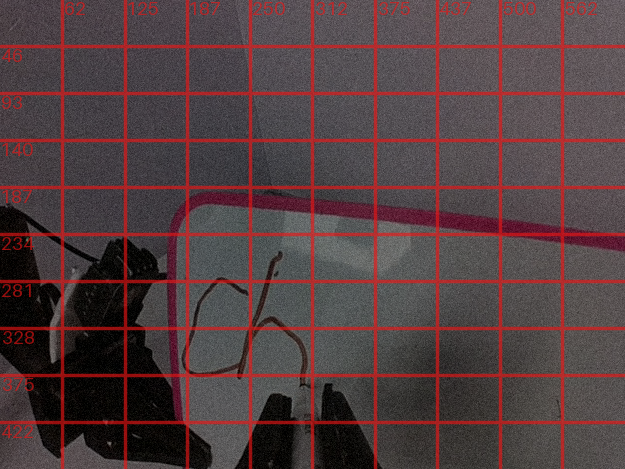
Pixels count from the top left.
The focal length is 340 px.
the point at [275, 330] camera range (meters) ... 0.142
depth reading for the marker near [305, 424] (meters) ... 0.077
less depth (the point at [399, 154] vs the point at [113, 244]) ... point at [113, 244]
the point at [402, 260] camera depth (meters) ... 0.120
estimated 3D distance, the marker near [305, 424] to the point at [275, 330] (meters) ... 0.068
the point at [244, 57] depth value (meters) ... 0.609
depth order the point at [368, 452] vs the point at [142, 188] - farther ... point at [142, 188]
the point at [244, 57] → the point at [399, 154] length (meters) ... 0.368
